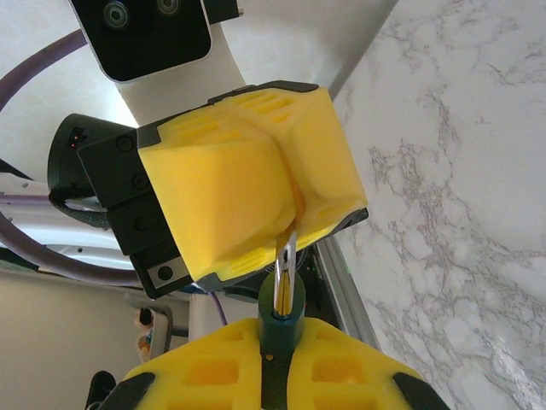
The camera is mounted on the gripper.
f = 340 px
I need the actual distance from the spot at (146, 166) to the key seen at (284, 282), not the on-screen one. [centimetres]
4.1 centimetres
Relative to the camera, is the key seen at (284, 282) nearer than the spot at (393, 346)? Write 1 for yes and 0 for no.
1
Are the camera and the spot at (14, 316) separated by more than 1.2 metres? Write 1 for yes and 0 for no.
1
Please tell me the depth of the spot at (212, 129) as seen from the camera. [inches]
3.1 inches
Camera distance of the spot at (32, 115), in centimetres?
58.8 centimetres
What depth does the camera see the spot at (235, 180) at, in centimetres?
6.4 centimetres
